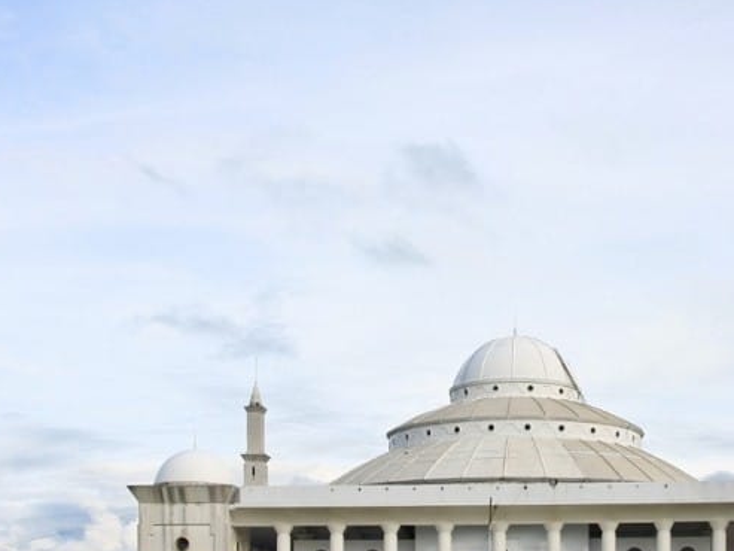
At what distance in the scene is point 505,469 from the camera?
71.1 metres

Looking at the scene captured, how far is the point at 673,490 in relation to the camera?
218ft

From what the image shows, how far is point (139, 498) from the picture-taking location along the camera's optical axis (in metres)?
67.9

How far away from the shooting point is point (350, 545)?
72.3 m

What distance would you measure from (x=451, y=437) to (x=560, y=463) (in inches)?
286

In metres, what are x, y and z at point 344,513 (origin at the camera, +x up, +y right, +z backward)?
(-10.26, -0.94, -69.00)

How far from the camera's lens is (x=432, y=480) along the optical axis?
70807 mm

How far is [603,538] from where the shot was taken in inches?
2657

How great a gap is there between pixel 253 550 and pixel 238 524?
7633 millimetres

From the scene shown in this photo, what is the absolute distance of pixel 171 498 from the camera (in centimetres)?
6751

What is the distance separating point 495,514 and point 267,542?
543 inches

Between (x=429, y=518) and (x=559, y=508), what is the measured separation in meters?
5.60

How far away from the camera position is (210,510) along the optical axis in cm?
6753

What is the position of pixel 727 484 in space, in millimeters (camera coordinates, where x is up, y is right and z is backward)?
(-8802, 15117, -65862)

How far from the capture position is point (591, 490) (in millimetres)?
66859

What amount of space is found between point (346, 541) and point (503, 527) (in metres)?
8.17

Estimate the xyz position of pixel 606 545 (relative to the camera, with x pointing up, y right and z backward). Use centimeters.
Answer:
(-1153, 1022, -6731)

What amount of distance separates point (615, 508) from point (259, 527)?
1603cm
